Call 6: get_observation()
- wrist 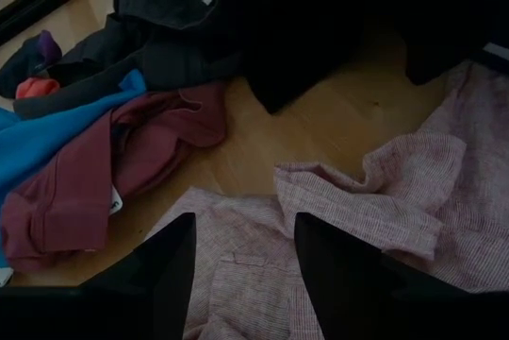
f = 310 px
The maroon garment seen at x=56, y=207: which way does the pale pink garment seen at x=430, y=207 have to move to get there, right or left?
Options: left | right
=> left
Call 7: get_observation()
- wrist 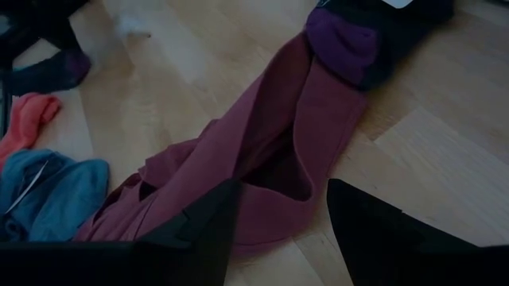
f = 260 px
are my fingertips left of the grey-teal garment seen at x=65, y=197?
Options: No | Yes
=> No
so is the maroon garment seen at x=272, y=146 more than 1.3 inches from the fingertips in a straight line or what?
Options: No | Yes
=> Yes
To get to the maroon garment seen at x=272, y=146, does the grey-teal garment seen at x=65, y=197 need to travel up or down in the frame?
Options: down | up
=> up
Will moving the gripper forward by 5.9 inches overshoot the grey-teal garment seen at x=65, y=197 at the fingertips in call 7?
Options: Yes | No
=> Yes
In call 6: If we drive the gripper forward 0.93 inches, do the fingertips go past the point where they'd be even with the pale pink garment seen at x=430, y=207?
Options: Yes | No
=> No
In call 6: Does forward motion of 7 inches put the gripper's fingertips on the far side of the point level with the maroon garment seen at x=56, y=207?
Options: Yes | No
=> Yes
